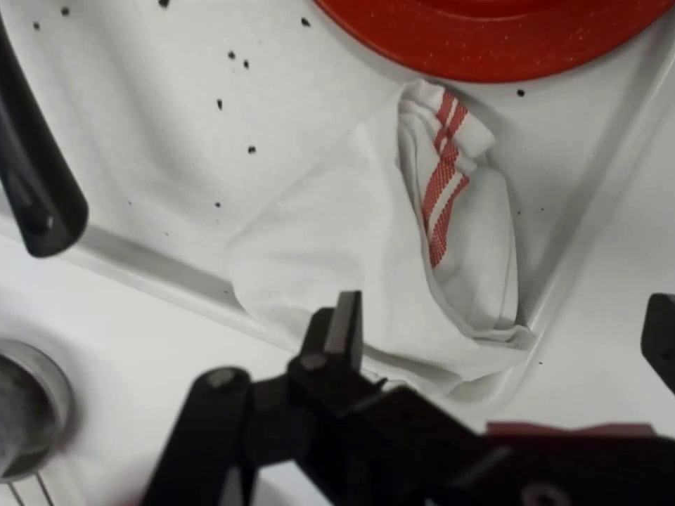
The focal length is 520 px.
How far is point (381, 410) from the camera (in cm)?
9.2
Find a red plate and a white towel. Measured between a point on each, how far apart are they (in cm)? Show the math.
Red plate: pixel (486, 41), depth ≈ 28.0 cm
White towel: pixel (389, 227), depth ≈ 27.7 cm
Gap across the image ≈ 11.4 cm
Depth gap = 28.0 - 27.7 = 0.3 cm
Total distance = √(gap across the image² + depth gap²) = √(11.4² + 0.3²) = 11.4 cm
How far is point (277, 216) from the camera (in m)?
0.308
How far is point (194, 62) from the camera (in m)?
0.298
